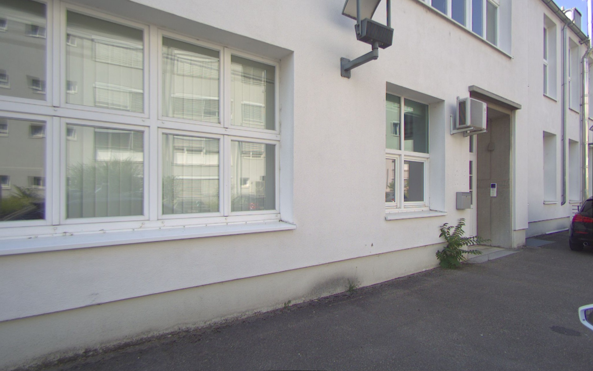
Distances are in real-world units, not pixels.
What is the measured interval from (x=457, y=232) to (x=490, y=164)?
3.03m

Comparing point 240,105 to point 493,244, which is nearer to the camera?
point 240,105

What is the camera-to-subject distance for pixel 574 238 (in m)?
7.36

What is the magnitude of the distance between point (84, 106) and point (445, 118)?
228 inches

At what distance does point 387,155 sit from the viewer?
18.3ft

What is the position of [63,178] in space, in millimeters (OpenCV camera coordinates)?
(-2336, -88, 3018)

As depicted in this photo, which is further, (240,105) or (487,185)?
(487,185)

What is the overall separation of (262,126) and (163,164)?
57.2 inches

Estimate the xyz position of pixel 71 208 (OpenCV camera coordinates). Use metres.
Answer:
(-2.29, 0.21, 3.07)

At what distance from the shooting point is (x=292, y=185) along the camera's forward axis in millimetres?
3878

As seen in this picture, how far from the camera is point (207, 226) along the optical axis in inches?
140

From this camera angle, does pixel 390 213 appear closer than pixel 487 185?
Yes

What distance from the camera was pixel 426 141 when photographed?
20.1ft

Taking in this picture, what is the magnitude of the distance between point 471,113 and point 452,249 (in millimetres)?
2522

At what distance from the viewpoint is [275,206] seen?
411 centimetres

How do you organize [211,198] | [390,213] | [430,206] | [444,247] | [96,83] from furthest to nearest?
[430,206]
[444,247]
[390,213]
[211,198]
[96,83]

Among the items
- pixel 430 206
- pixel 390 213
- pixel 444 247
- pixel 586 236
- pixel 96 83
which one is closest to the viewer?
pixel 96 83

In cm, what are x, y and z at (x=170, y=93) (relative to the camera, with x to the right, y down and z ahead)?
(-151, -106, 357)

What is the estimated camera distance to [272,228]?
3.62 m

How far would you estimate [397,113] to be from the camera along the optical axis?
18.1 feet

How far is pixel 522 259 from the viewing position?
647 cm

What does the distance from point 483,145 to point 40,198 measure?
918cm

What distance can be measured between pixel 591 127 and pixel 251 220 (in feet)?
59.9
